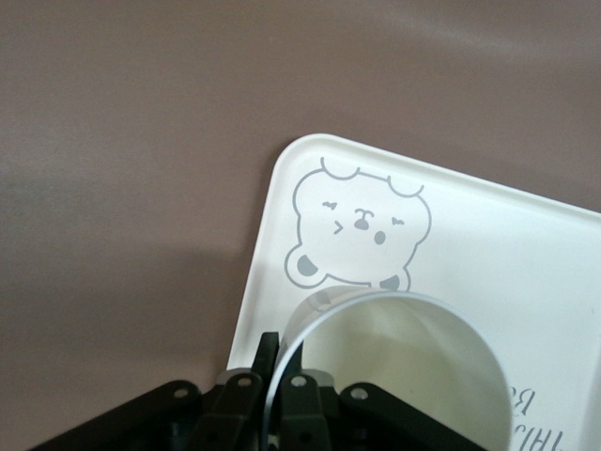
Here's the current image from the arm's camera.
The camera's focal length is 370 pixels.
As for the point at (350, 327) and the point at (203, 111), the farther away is the point at (203, 111).
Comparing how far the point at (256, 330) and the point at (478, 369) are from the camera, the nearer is the point at (478, 369).
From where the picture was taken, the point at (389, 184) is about 25.8 cm away.
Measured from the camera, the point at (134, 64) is 22.8 cm away.
